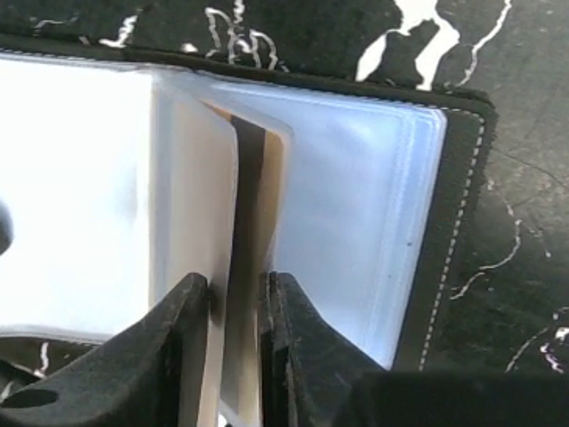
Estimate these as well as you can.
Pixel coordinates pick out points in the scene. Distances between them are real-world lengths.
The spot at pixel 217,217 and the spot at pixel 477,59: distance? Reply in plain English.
Best guess: 7.7 centimeters.
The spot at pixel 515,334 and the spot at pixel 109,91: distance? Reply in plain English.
Best guess: 13.8 centimeters.
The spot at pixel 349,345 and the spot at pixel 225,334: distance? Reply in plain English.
Best guess: 6.9 centimeters.
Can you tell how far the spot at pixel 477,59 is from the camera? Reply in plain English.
That's 15.6 centimeters.
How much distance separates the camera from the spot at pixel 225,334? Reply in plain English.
The camera is 16.2 centimeters from the spot at pixel 225,334.
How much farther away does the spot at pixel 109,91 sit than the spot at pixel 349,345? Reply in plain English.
Around 7.1 centimeters, I think.
